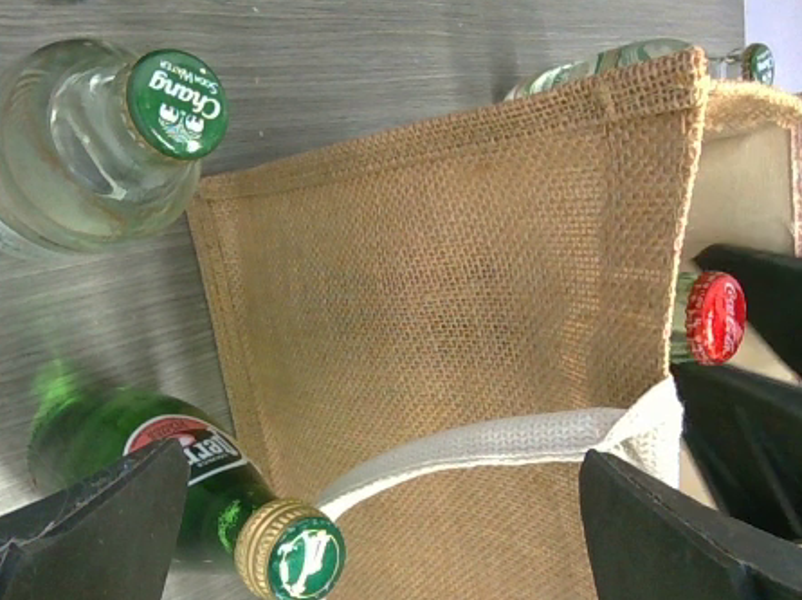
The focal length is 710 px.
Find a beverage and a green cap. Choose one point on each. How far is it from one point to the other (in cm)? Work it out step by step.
Beverage: pixel (76, 155), depth ≈ 18.9 cm
Green cap: pixel (177, 101), depth ≈ 17.3 cm
Difference in the image plane ≈ 3.3 cm
Depth difference = 18.9 − 17.3 = 1.6 cm
Distance = √(difference in the image plane² + depth difference²) = √(3.3² + 1.6²) = 3.7 cm
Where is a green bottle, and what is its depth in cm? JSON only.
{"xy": [285, 548], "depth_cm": 18.4}
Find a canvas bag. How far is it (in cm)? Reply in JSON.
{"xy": [437, 274], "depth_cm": 24.9}
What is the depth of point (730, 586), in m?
0.084
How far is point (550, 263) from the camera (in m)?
0.210
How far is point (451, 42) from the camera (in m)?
0.457
